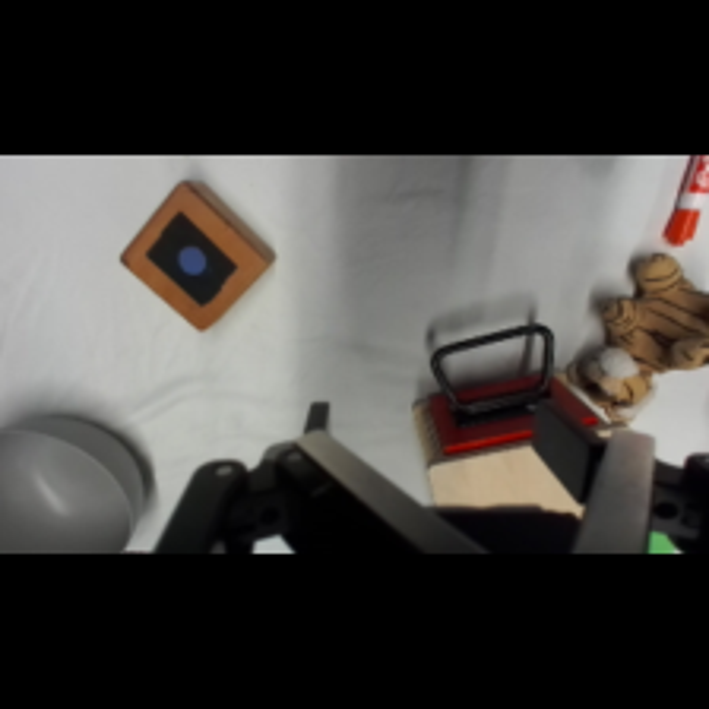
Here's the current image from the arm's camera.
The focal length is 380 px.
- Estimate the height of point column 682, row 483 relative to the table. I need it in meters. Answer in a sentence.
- Measured up from the table, point column 682, row 483 is at 0.276 m.
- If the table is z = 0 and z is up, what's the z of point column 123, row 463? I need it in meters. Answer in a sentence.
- Point column 123, row 463 is 0.028 m above the table.
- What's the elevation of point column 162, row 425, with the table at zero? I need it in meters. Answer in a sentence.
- Measured up from the table, point column 162, row 425 is at 0.000 m.
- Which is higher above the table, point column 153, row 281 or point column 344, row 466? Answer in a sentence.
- Of point column 153, row 281 and point column 344, row 466, point column 344, row 466 is higher.
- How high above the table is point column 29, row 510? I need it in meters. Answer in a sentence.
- Relative to the table, the height of point column 29, row 510 is 0.018 m.
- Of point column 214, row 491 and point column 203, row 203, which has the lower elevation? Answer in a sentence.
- The one that's lower is point column 203, row 203.
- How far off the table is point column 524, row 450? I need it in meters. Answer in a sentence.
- Measured up from the table, point column 524, row 450 is at 0.108 m.
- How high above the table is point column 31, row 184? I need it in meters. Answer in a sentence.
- Measured up from the table, point column 31, row 184 is at 0.000 m.
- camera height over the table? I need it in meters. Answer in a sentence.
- The camera is 0.360 m above the table.
